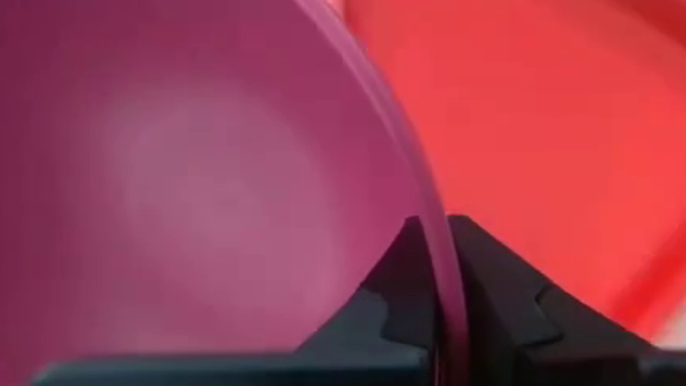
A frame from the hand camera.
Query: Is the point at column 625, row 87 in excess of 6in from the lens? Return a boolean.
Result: true
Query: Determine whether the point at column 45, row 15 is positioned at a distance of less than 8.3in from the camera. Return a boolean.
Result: true
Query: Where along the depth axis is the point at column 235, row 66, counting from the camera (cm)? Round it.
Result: approximately 12cm
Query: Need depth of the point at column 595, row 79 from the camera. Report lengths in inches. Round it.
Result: approximately 11in
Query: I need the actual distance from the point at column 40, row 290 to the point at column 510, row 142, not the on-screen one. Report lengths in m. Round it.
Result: approximately 0.22m
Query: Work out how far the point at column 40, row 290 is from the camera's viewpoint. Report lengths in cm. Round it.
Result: approximately 14cm
